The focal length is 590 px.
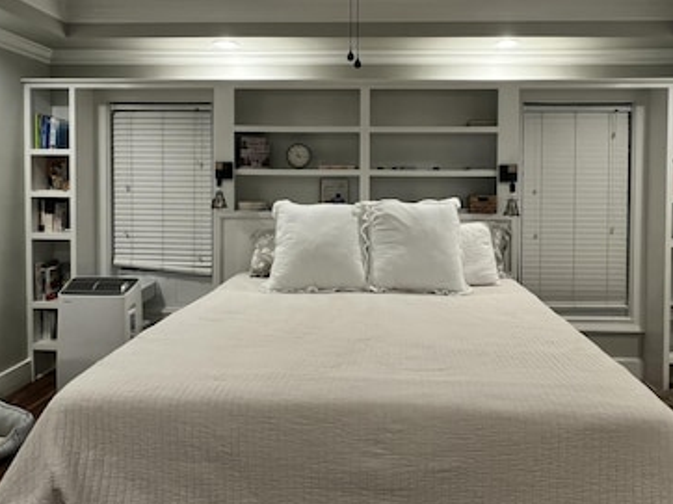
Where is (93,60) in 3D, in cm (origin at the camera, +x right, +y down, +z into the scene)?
(-169, -134, 405)

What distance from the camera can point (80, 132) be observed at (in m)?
3.95

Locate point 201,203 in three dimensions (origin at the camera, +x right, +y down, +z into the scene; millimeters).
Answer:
(-959, -360, 4237)

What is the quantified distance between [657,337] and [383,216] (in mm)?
1991

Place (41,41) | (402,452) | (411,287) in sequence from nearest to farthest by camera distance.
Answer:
(402,452), (411,287), (41,41)

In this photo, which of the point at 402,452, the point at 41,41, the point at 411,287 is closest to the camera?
the point at 402,452

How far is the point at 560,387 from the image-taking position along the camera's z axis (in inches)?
68.0

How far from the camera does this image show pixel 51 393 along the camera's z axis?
384cm

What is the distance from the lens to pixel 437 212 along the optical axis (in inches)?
124

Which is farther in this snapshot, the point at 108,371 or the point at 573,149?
the point at 573,149

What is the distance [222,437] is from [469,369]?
772 millimetres

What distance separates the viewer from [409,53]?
3.81m

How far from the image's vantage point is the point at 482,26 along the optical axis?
10.9 ft

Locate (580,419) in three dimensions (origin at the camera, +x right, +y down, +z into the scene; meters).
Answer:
(0.66, 0.44, 1.60)

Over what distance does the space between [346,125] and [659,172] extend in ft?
6.77

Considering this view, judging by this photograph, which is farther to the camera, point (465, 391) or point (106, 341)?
point (106, 341)

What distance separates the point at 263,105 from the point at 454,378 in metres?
2.86

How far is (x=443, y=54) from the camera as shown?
3.81 m

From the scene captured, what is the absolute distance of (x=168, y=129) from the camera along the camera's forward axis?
13.7 ft

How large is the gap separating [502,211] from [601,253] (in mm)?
815

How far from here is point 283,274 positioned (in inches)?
122

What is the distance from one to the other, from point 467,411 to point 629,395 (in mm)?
478

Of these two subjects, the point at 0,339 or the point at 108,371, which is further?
the point at 0,339
